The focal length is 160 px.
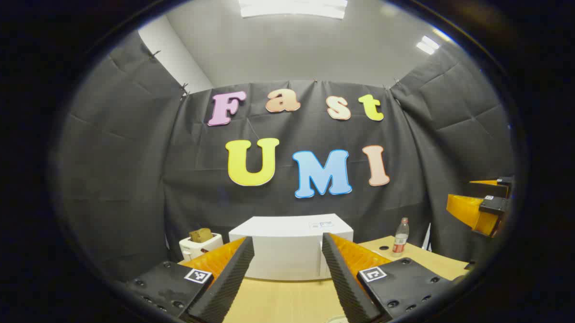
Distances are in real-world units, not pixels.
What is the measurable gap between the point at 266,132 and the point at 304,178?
432 millimetres

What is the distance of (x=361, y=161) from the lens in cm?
96.7

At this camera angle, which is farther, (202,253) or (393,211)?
(393,211)

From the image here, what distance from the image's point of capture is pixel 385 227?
0.80 meters

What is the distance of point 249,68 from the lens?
2.12 meters

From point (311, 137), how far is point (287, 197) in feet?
1.51

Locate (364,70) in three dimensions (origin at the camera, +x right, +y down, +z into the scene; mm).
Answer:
(1259, -1727, 1869)

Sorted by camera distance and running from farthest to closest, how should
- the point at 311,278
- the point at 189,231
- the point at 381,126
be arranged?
1. the point at 381,126
2. the point at 189,231
3. the point at 311,278

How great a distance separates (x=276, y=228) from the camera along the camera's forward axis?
519 mm

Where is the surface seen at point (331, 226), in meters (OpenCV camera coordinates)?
(0.161, 0.267, 0.494)

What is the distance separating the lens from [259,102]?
3.606 ft

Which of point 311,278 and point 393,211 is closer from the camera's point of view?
point 311,278

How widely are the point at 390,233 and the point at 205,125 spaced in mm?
1604

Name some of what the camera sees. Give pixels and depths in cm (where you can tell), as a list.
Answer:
- microwave (288, 246): 43.4 cm
- table (276, 304)
- toaster (200, 245): 47.3 cm
- bottle (400, 237): 46.7 cm

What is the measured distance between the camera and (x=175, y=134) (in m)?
0.94

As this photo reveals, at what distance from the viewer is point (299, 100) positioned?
1081mm

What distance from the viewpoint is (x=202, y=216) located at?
80.6 cm

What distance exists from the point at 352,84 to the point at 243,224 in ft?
5.00
